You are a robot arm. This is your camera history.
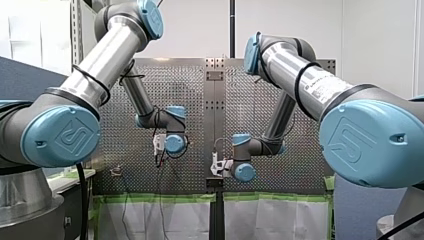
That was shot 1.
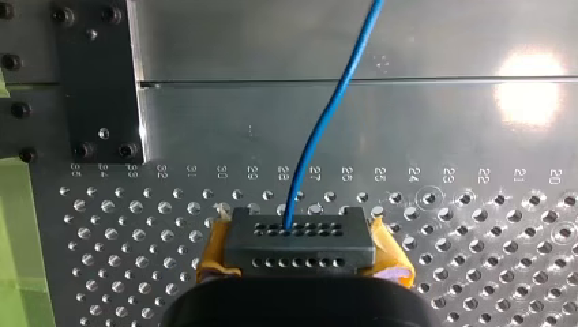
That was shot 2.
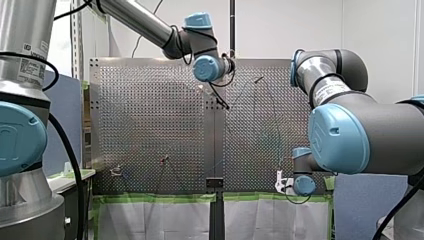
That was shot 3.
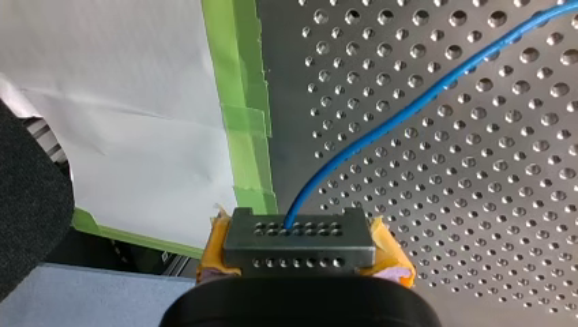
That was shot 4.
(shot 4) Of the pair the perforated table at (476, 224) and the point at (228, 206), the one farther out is the point at (228, 206).
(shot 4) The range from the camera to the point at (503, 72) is 246mm.
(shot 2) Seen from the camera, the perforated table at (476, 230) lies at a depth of 253mm.
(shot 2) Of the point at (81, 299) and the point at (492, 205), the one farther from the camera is the point at (81, 299).
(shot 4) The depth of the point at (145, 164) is 433mm.
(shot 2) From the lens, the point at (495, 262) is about 258mm away.
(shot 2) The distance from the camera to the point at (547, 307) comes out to 260mm.
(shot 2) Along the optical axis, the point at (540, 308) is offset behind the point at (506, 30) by 38mm.
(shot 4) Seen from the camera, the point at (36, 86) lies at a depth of 426mm.
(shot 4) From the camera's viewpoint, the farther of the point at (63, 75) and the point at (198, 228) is the point at (198, 228).
